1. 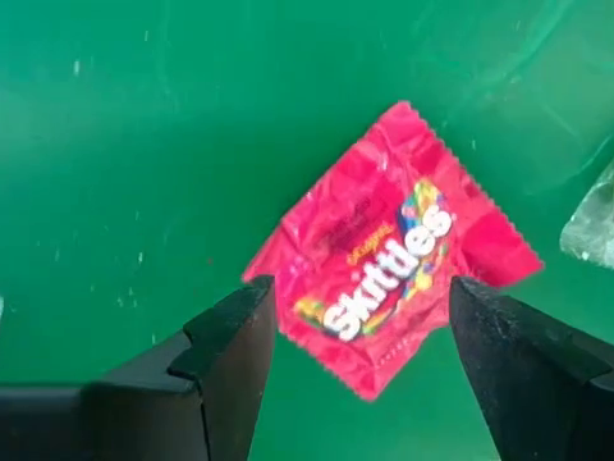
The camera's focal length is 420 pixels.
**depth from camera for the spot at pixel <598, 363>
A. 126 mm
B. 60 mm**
B

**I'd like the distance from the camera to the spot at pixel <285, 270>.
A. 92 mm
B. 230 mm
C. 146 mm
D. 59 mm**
C

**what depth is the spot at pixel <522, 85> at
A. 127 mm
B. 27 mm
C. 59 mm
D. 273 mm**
A

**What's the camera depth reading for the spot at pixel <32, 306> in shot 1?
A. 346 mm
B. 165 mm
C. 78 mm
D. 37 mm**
B

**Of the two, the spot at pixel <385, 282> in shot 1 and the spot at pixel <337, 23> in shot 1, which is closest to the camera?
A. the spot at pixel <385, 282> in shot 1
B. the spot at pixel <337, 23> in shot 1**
B

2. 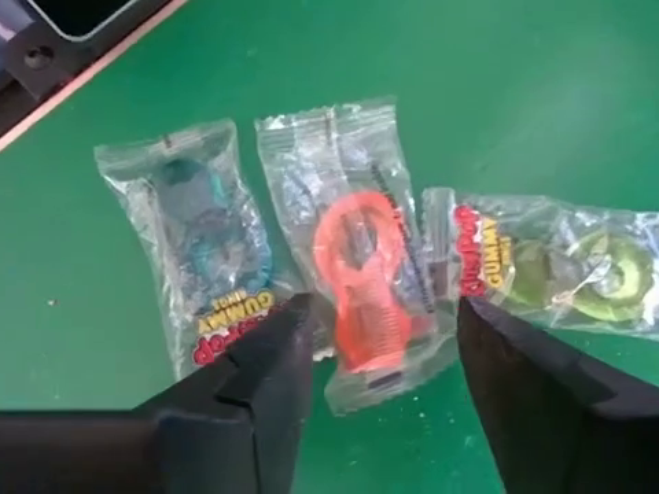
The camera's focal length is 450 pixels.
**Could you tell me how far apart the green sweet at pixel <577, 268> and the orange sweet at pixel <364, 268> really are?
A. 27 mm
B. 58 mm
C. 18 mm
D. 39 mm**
B

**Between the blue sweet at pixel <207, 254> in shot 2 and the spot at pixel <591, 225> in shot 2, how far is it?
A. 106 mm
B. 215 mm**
A

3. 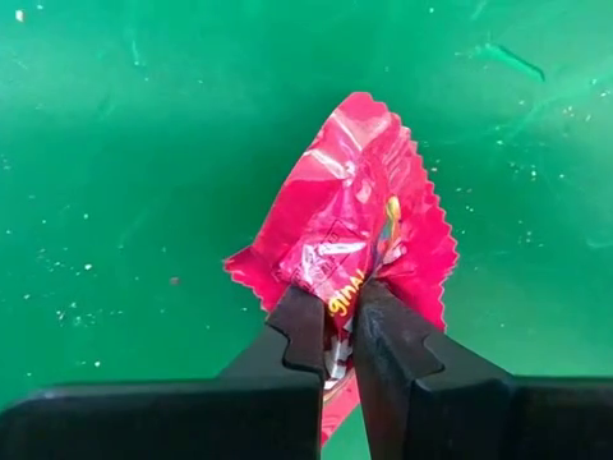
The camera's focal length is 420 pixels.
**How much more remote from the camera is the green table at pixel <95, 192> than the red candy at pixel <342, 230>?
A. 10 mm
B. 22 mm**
B

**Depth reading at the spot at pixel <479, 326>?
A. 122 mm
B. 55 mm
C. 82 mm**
A

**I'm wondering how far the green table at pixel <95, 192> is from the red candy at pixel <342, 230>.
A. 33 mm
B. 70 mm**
B

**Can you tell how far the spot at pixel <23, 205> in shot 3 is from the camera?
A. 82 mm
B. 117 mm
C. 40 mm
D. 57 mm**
B

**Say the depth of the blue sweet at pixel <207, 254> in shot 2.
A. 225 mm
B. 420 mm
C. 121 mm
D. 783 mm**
C

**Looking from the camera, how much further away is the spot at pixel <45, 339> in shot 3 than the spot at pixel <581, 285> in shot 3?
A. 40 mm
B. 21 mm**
B

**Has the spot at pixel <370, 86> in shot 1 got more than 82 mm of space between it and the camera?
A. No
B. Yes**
B

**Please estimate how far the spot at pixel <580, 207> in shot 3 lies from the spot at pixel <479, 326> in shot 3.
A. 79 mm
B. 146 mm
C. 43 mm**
C

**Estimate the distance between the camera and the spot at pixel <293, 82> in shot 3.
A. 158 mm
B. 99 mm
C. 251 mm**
B

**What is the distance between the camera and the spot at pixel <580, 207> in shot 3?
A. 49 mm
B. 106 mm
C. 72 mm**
B

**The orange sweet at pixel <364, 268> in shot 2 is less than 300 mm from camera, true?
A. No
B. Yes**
B

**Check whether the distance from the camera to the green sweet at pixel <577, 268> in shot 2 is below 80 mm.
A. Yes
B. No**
B

